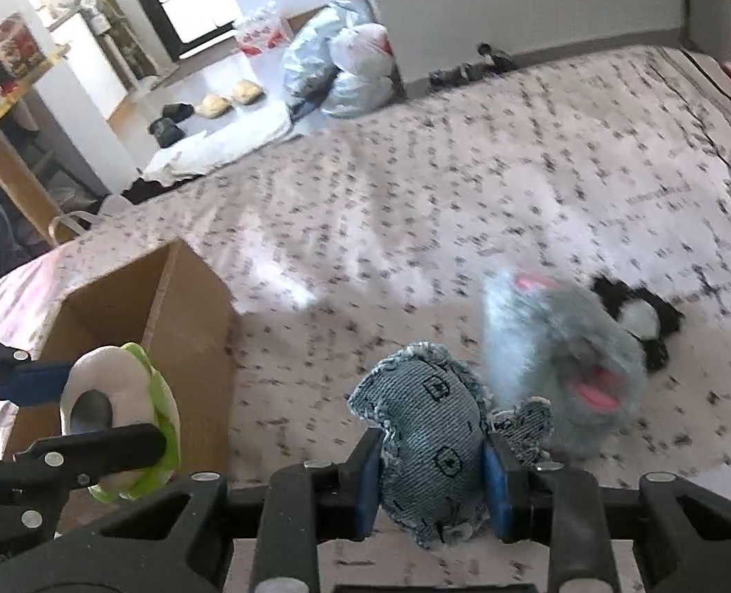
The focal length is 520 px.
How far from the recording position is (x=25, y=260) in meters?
1.324

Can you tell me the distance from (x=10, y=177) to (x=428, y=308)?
1079 mm

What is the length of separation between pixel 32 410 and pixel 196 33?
3245 mm

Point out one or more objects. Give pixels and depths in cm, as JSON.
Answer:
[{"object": "open brown cardboard box", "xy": [171, 319], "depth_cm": 34.8}]

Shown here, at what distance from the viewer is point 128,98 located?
2.759 metres

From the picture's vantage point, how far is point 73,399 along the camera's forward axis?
18.4 centimetres

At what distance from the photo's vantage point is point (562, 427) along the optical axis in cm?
24.2

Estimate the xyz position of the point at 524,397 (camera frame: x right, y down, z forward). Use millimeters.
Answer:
(78, 50, 243)

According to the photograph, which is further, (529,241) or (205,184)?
(205,184)

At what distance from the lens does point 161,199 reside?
684mm

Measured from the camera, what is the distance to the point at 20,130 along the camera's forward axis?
4.482 ft

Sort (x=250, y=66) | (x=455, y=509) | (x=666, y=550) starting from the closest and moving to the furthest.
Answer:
(x=666, y=550)
(x=455, y=509)
(x=250, y=66)

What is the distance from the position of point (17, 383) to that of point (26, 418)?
223 millimetres

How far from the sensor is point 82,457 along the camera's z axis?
0.516ft

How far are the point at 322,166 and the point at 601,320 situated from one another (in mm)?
404

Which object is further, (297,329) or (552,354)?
(297,329)

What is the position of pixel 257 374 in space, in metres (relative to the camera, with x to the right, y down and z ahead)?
(-0.086, 0.060, 0.402)

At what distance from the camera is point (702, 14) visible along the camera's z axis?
111.4 centimetres
